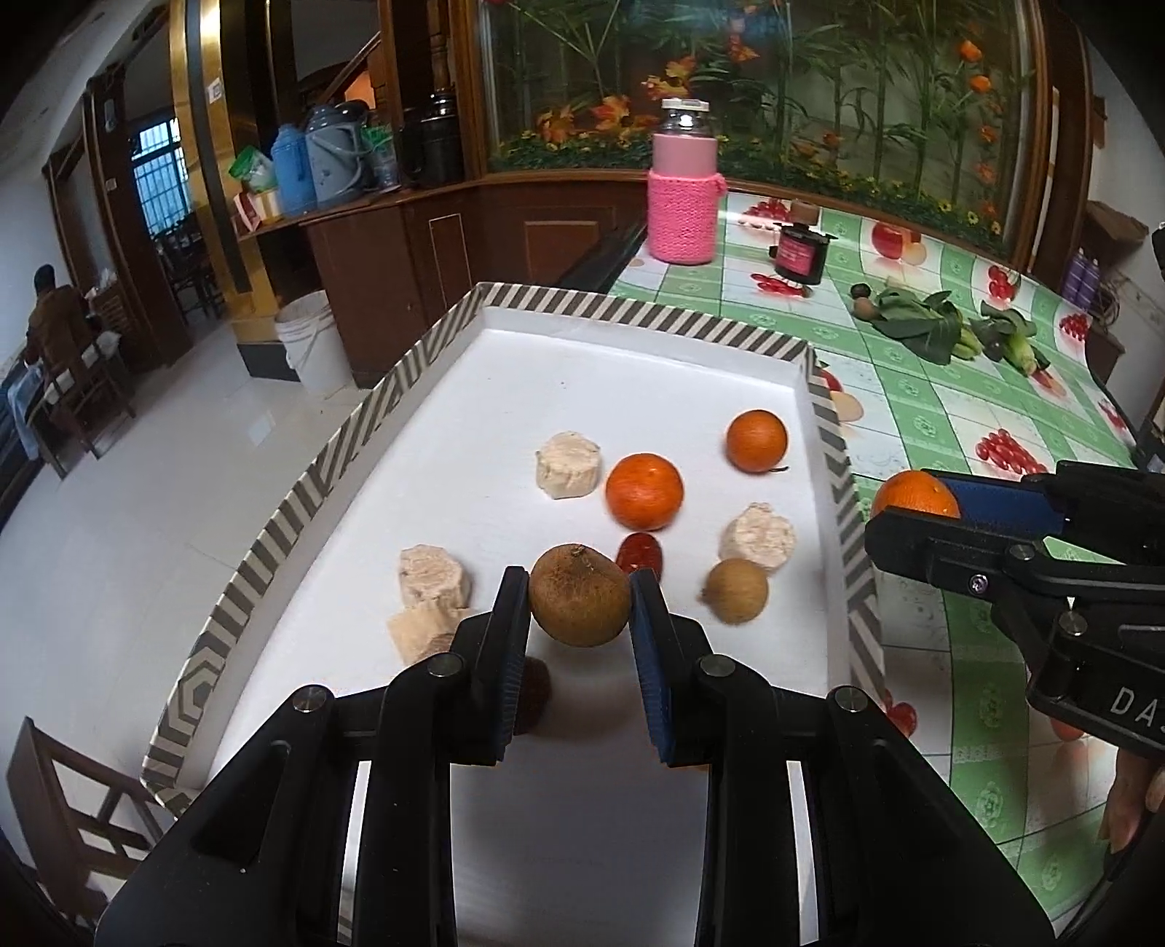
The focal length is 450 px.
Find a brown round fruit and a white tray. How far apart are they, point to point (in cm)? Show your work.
Brown round fruit: at (580, 596), depth ≈ 10.3 cm
White tray: at (576, 840), depth ≈ 10.6 cm
Offset in the image plane ≈ 8.5 cm
Depth offset = 10.6 − 10.3 = 0.3 cm
Straight-line distance = √(offset in the image plane² + depth offset²) = √(8.5² + 0.3²) = 8.5 cm
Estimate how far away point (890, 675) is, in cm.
13.9
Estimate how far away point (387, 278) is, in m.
1.25
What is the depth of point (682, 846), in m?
0.10
